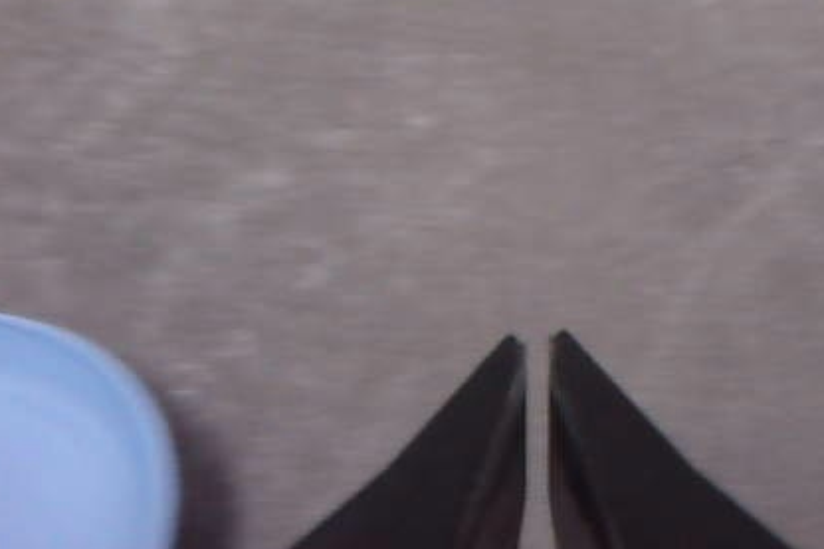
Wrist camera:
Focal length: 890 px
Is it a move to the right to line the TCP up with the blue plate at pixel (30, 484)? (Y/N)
N

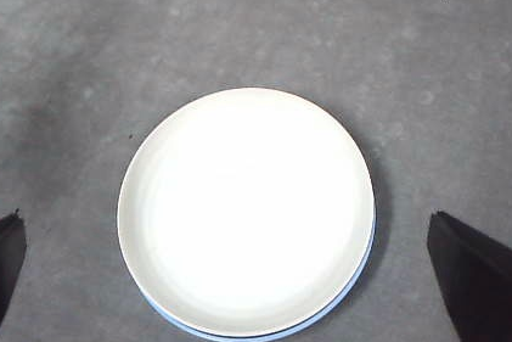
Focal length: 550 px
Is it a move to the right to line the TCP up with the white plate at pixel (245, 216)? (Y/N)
Y

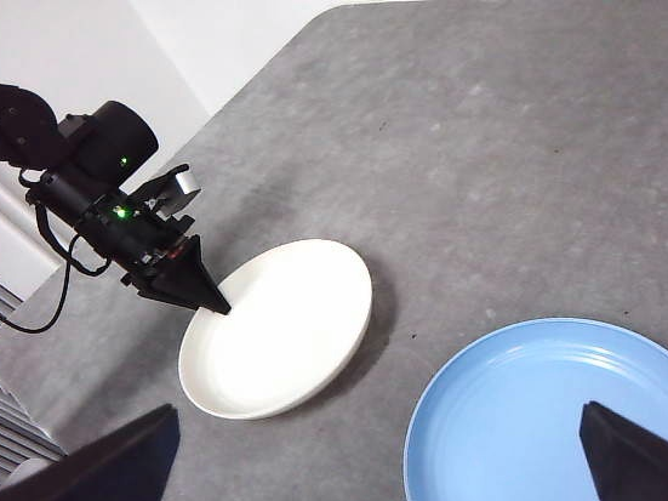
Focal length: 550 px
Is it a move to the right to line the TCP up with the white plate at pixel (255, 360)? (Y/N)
N

